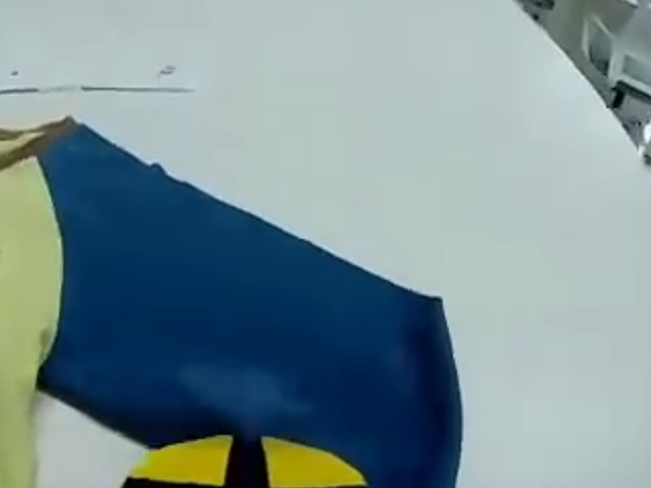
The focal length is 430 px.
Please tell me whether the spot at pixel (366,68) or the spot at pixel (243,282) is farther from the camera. the spot at pixel (366,68)
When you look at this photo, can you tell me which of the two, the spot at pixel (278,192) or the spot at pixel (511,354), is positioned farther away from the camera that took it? the spot at pixel (278,192)
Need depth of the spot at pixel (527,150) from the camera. 327 mm
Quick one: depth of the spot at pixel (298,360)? 183 mm
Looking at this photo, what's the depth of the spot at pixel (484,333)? 207 mm
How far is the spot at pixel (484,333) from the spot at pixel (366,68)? 285 mm
